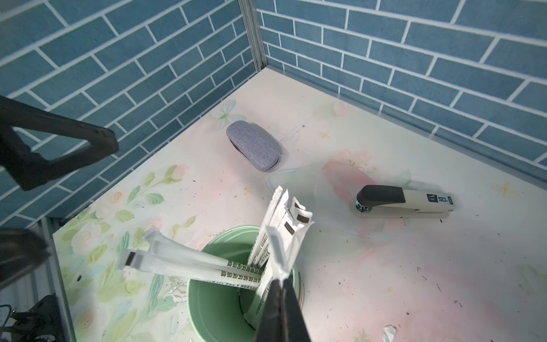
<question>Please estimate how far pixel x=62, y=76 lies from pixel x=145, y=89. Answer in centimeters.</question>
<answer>about 14.1 cm</answer>
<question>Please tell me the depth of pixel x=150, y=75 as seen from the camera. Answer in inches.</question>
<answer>about 18.7 in</answer>
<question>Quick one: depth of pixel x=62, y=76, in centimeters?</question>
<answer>about 37.5 cm</answer>
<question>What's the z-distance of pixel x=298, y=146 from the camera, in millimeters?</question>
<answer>about 456 mm</answer>
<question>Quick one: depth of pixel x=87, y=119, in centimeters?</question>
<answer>about 43.1 cm</answer>
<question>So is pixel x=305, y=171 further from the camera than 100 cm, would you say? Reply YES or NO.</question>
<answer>NO</answer>
